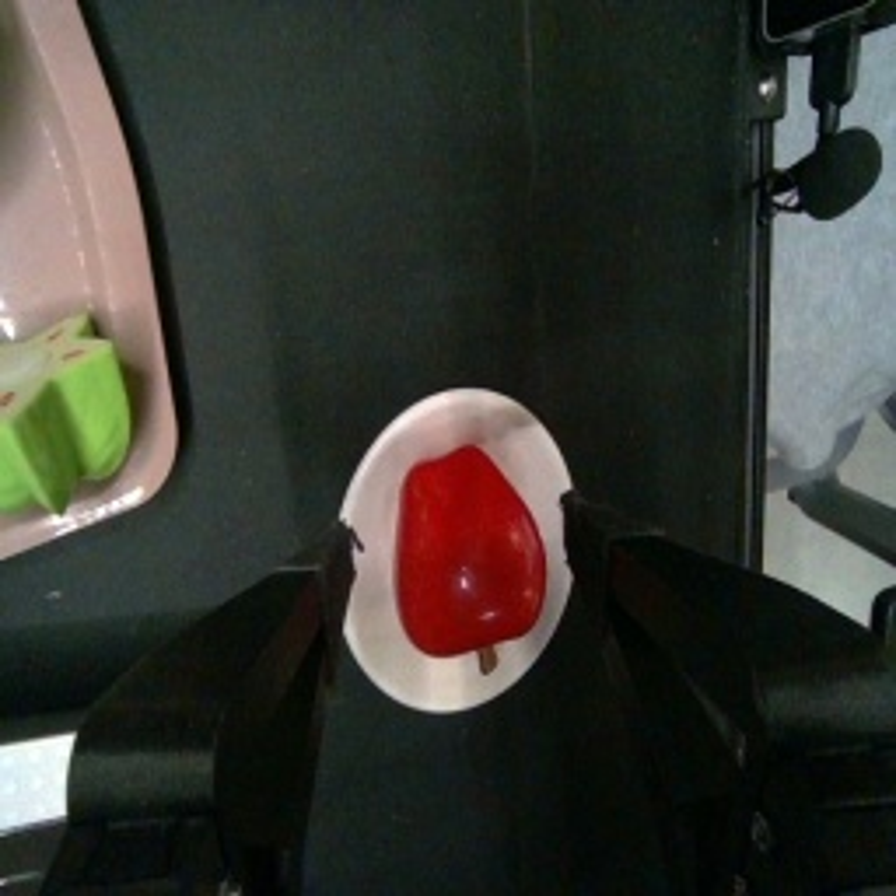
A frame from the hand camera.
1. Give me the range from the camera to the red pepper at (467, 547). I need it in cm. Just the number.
17.2
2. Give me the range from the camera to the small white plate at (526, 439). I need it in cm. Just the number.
21.1
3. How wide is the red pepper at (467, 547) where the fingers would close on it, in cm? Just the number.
4.8
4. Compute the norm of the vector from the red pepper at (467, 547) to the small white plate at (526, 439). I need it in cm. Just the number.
5.3
